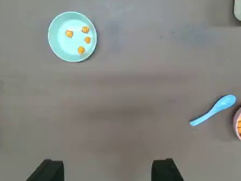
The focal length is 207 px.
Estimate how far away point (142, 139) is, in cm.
64.1
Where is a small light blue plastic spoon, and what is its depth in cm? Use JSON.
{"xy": [212, 110], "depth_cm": 61.5}
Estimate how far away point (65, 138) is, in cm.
62.8
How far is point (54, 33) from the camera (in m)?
0.520
